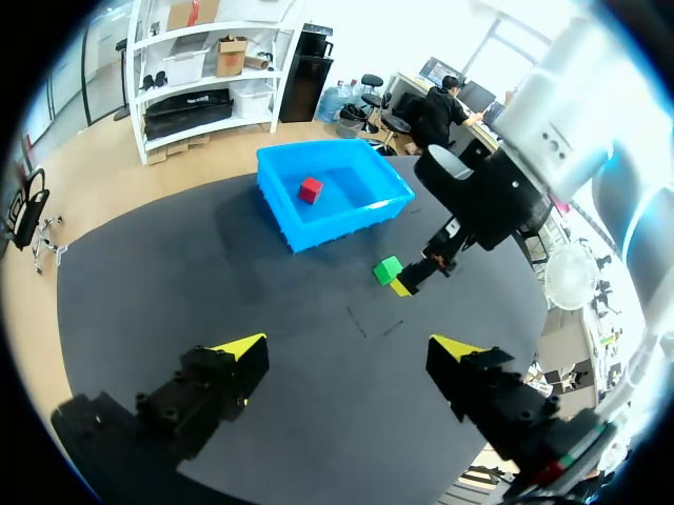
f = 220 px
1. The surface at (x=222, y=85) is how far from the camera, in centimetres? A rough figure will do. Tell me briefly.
The range from the camera to the surface at (x=222, y=85) is 117 centimetres.
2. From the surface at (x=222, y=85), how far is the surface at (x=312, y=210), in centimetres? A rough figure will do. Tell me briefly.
The straight-line distance between the surface at (x=222, y=85) and the surface at (x=312, y=210) is 182 centimetres.
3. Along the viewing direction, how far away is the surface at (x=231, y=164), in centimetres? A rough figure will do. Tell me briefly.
Looking through the camera, the surface at (x=231, y=164) is about 124 centimetres away.
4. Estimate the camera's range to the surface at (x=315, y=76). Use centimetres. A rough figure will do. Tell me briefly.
From the viewpoint of this photo, the surface at (x=315, y=76) is 136 centimetres away.
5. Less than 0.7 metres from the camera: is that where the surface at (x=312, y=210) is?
yes
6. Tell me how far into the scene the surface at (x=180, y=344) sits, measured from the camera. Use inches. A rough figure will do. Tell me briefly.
The depth of the surface at (x=180, y=344) is 8 inches.
